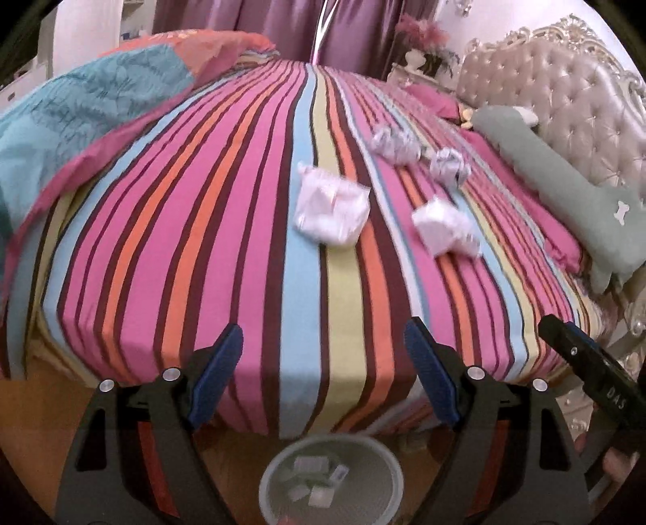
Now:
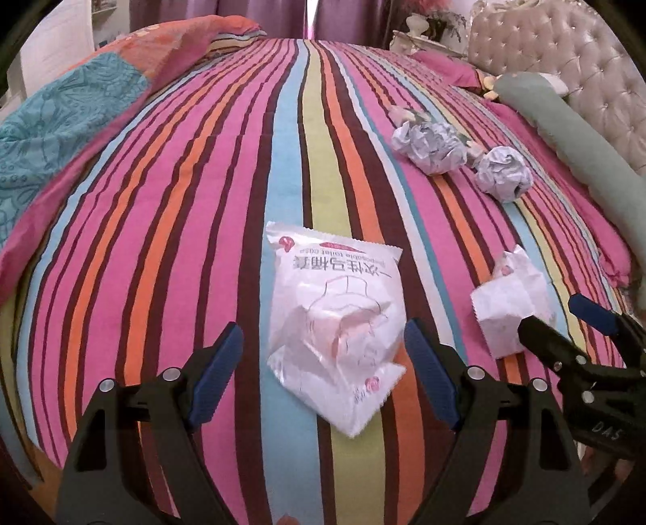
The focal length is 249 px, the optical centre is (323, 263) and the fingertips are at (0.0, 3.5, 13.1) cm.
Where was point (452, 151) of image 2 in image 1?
[409, 149]
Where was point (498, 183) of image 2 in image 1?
[442, 172]
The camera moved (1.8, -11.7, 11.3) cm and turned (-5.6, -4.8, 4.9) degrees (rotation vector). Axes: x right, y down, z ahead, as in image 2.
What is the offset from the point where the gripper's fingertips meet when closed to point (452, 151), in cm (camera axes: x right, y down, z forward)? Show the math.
Match in image 1: (409, 149)
Lens distortion: too large to triangulate
Depth by eye ≈ 21.5 cm
Right of the camera ≈ 13.5 cm
Down from the camera ≈ -11.6 cm
Offset = (right, down, depth) - fingertips = (13.5, -11.6, 21.5) - (0.0, 3.5, 13.1) = (13.5, -15.1, 8.4) cm
Is that point where the fingertips would close? no
